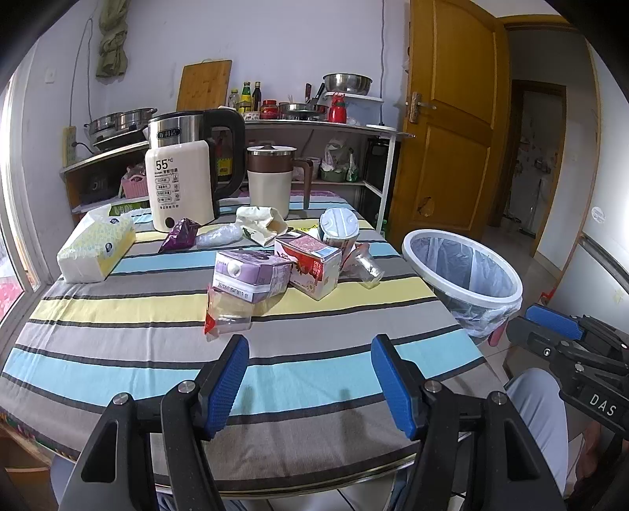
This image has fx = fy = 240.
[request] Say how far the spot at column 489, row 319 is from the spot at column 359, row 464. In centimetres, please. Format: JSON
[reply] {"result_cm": 27.5}
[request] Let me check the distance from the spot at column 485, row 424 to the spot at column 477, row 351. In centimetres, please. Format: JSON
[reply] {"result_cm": 19.8}
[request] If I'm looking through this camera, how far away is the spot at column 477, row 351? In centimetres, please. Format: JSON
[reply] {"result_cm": 20.6}
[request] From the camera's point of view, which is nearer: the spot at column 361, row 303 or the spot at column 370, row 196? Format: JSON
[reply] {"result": "spot at column 361, row 303"}
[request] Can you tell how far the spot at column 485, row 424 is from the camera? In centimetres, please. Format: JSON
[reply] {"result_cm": 5.2}
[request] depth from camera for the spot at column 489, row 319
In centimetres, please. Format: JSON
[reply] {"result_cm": 27.2}
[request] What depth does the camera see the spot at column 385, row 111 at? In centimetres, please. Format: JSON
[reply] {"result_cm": 123.8}
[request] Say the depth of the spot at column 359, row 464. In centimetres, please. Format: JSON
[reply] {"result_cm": 12.0}
